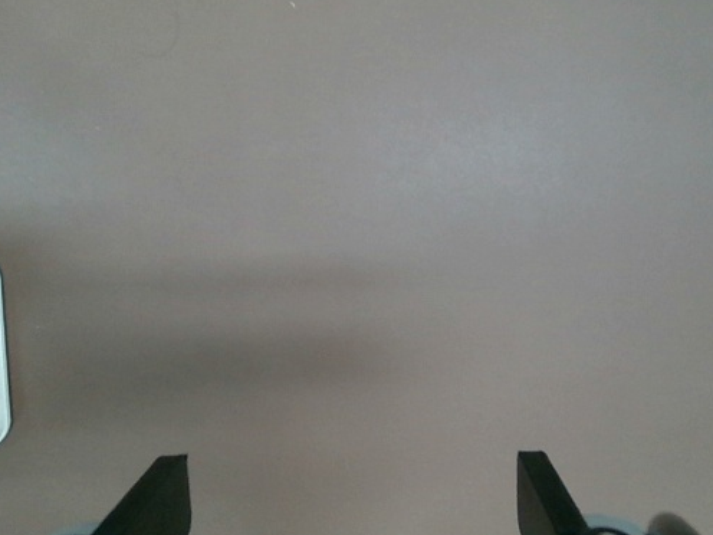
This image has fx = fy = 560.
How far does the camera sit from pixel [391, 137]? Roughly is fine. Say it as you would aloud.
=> fifty-seven centimetres
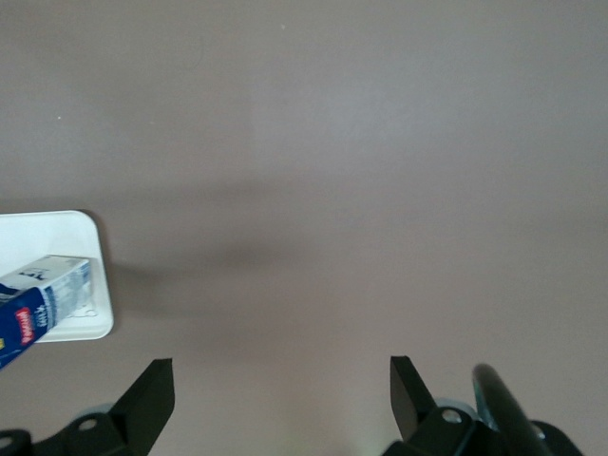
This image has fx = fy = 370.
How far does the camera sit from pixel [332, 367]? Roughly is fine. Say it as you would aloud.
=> sixty-five centimetres
